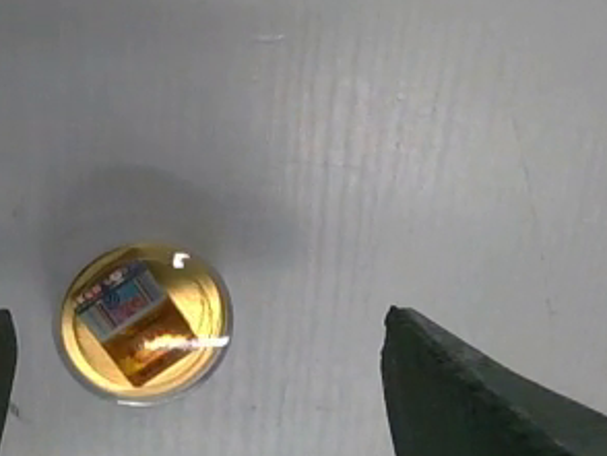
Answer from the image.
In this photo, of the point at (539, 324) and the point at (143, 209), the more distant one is the point at (539, 324).
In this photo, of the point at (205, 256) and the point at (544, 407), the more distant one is the point at (205, 256).
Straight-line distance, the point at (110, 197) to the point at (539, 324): 0.112 m.
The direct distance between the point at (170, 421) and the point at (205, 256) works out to 0.043 m.
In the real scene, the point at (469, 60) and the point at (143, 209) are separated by 0.082 m, point to point.
